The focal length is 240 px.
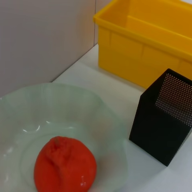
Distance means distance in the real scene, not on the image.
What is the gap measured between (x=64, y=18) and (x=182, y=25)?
0.225 metres

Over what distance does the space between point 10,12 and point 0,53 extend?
0.183 ft

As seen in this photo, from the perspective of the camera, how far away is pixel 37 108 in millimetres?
396

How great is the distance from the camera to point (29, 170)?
1.168 ft

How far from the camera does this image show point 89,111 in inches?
15.23

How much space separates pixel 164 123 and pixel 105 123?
3.63 inches

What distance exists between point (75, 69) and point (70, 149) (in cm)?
22.6

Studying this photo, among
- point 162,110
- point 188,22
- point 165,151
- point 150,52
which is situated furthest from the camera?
point 188,22

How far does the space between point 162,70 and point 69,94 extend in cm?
16.1

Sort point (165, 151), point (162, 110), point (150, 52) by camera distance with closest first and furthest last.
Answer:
point (162, 110)
point (165, 151)
point (150, 52)

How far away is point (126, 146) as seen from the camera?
0.390 metres

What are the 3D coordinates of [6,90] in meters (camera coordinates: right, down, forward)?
(-0.139, -0.009, 0.381)

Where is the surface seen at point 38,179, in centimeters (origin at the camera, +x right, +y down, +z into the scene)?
(-7.4, 10.7, 31.6)

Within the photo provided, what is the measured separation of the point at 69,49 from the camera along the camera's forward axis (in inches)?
18.60

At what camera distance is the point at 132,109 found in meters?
0.439

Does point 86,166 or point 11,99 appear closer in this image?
point 86,166

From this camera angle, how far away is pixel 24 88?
0.386 m

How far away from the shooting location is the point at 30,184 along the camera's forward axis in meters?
0.343

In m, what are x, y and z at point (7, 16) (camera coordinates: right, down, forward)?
(-0.114, -0.102, 0.315)

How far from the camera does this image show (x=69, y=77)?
0.484 m

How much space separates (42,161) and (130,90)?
0.222 m

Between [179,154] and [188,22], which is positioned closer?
[179,154]

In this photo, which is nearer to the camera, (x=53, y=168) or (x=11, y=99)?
(x=53, y=168)
